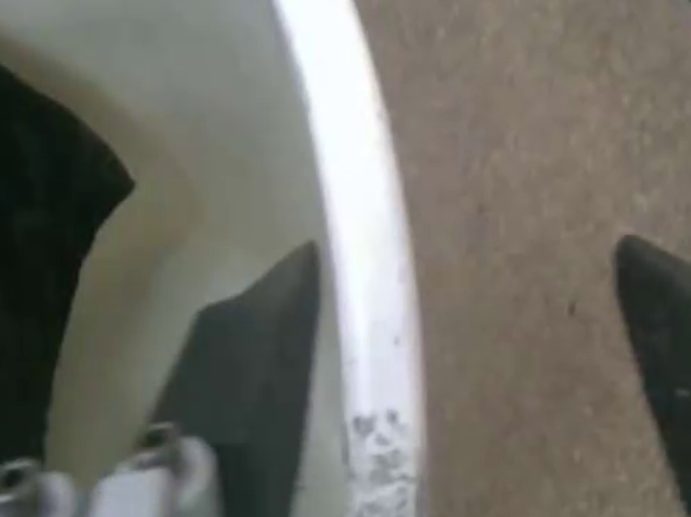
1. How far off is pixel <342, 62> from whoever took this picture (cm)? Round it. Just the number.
11
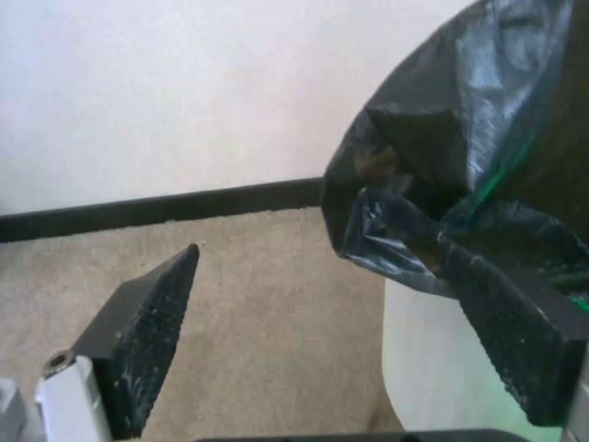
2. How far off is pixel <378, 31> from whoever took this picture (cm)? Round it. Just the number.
54
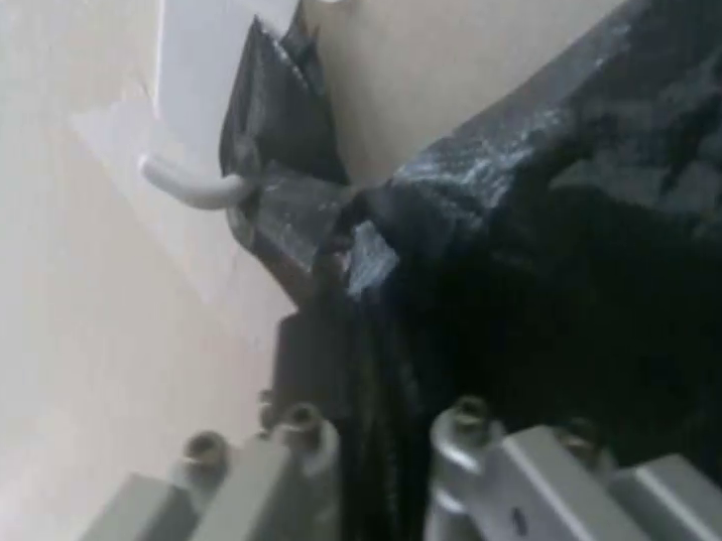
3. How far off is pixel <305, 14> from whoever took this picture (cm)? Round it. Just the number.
14
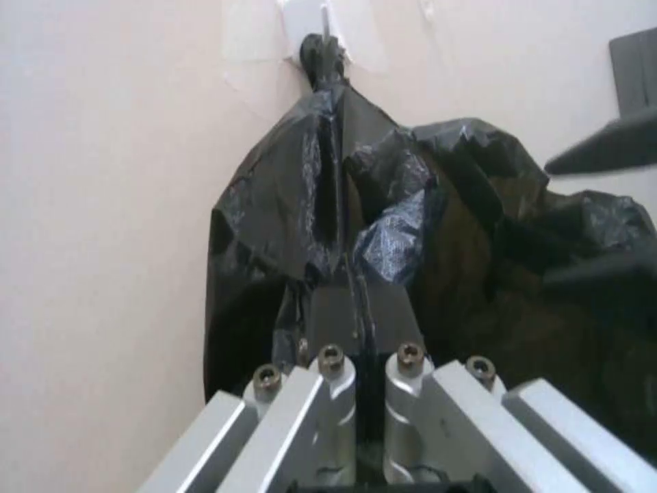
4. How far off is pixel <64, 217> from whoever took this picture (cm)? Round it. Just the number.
24
